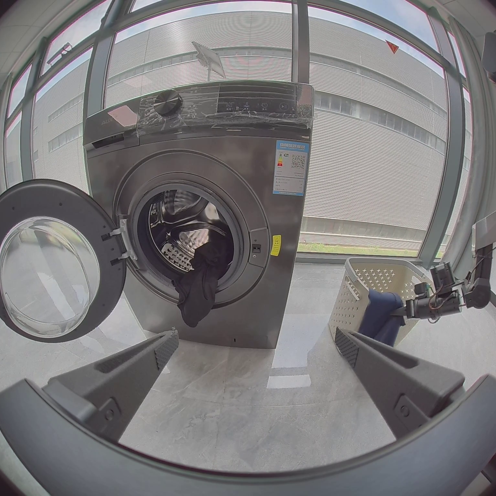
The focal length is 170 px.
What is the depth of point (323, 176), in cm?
102.1
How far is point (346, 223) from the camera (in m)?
1.223
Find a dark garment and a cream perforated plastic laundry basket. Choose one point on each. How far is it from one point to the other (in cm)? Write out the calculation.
Dark garment: pixel (196, 286), depth ≈ 45.7 cm
Cream perforated plastic laundry basket: pixel (381, 274), depth ≈ 63.8 cm
Offset in the image plane ≈ 74.5 cm
Depth offset = 63.8 - 45.7 = 18.1 cm
Straight-line distance = sqrt(offset in the image plane^2 + depth offset^2) = sqrt(74.5^2 + 18.1^2) = 76.7 cm
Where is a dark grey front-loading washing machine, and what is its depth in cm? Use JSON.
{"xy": [190, 166], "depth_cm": 32.7}
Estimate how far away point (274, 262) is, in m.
0.415
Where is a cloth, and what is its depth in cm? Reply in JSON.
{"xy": [381, 326], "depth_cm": 42.8}
